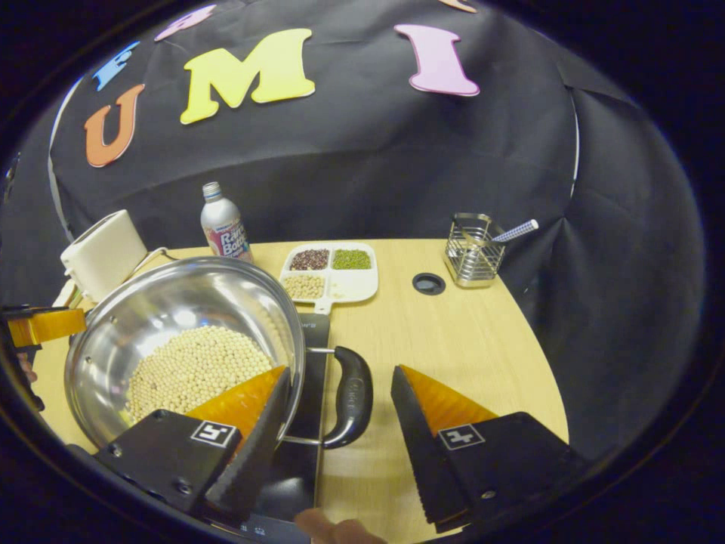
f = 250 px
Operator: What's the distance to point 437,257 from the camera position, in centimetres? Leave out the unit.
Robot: 44.0
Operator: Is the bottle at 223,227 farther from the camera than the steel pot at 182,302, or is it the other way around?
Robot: bottle
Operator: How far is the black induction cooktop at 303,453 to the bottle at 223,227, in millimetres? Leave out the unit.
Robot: 338
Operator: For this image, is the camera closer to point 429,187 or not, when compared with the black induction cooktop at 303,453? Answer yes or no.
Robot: no
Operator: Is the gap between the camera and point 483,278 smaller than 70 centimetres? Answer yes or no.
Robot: yes
